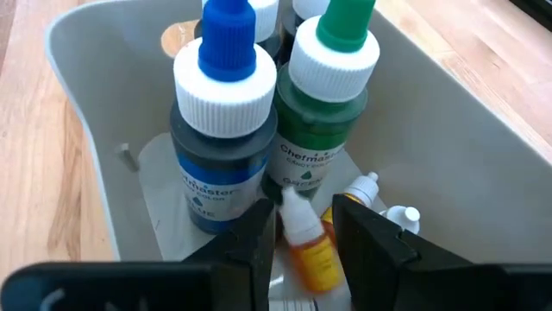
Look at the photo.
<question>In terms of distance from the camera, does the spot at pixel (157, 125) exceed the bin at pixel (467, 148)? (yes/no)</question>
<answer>yes</answer>
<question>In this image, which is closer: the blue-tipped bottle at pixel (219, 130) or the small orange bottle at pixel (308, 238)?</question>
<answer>the blue-tipped bottle</answer>
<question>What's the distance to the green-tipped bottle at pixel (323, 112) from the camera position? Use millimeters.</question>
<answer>98mm</answer>
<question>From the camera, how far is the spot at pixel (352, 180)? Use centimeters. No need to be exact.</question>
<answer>18cm</answer>
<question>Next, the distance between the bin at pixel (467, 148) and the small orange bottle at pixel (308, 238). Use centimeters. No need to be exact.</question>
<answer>8cm</answer>
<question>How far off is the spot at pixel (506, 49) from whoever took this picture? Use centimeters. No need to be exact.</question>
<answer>30cm</answer>
